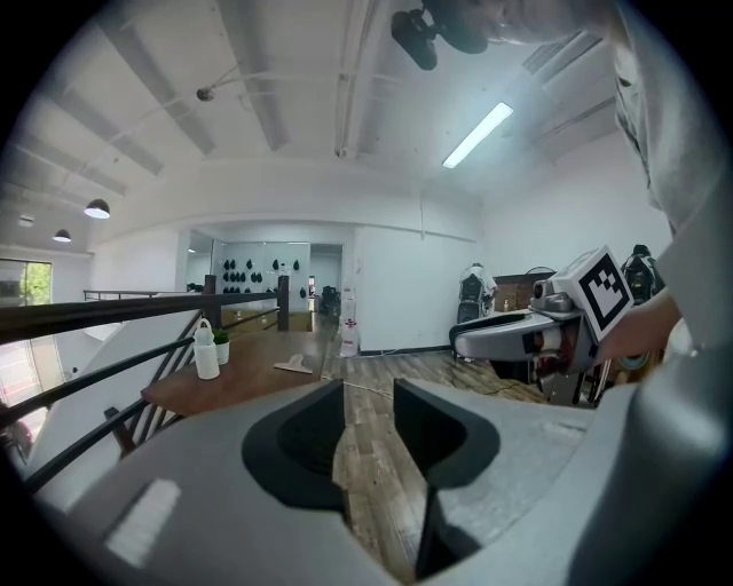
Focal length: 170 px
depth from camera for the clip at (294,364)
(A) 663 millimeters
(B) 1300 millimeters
(A) 663 millimeters
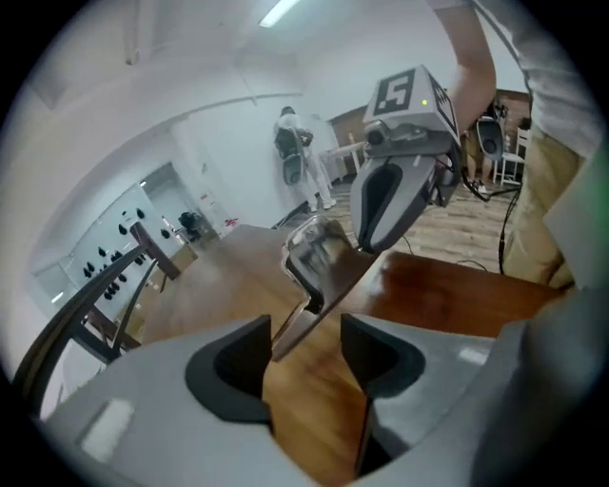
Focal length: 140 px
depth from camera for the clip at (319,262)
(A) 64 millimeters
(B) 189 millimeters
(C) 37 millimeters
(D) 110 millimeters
(D) 110 millimeters
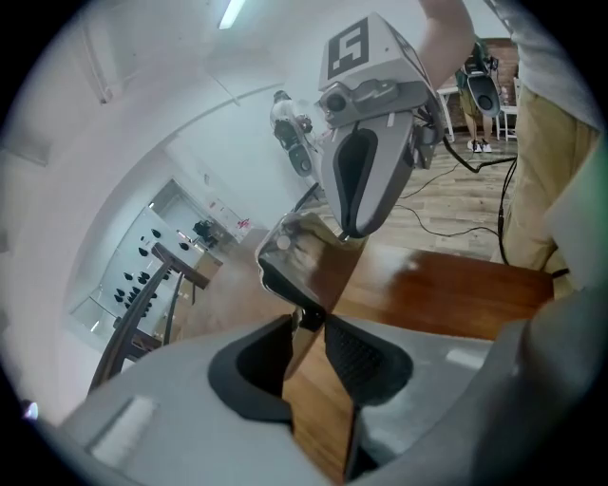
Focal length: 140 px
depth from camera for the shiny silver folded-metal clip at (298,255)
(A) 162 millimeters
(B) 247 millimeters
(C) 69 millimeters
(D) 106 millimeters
(D) 106 millimeters
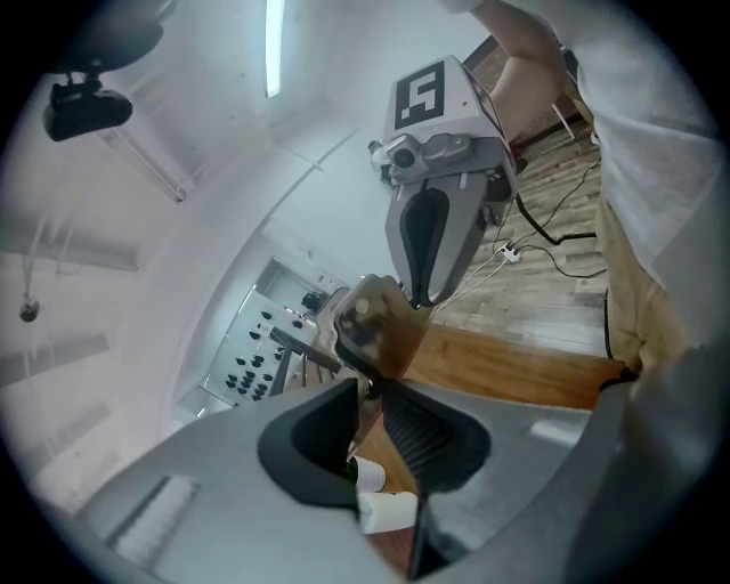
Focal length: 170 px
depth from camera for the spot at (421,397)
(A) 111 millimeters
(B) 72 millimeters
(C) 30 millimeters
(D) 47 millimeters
(B) 72 millimeters
